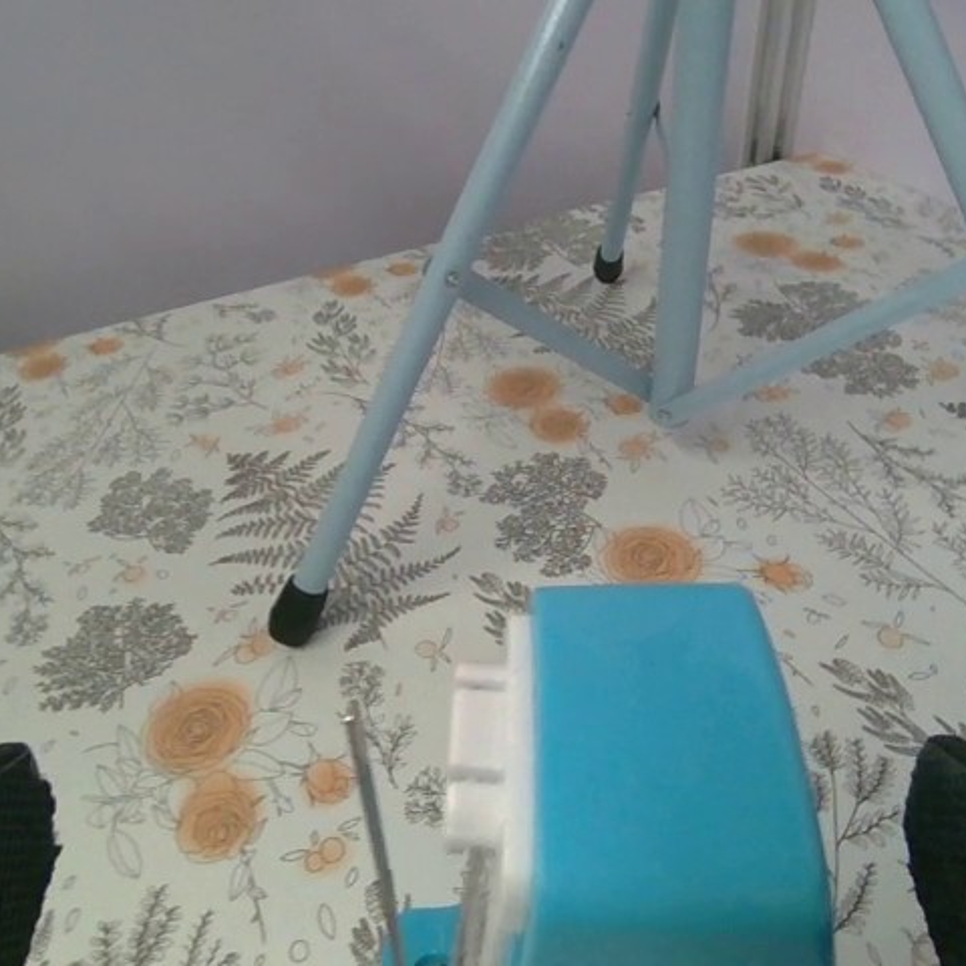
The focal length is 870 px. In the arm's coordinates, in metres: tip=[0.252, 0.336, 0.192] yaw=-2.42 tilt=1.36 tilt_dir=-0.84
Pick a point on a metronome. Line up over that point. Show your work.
Metronome: pixel (677, 765)
Where the gripper would land: (484, 798)
Error right in the picture ≈ 0.019 m
Error up in the picture ≈ -0.007 m, after correcting for the viewing angle (in raw pixels, the point is above the landing spot)
Picture right, in the arm's axes = (cos(yaw), sin(yaw)) = (cos(-2.42), sin(-2.42)) = (-0.751, -0.661)
Picture up, in the arm's axes = (-sin(yaw), cos(yaw)) = (0.661, -0.751)
Move = error right × picture right + error up × picture up = 0.019 × (-0.751, -0.661) + (-0.007) × (0.661, -0.751) = (-0.019, -0.007) m
Target = tip + move = (0.252, 0.336) + (-0.019, -0.007) = (0.233, 0.329) m
Length of the move = √((-0.019)² + (-0.007)²) = 0.02025 m
Already lined up (within 0.02 m)? 0.02025 ≥ 0.02, so no
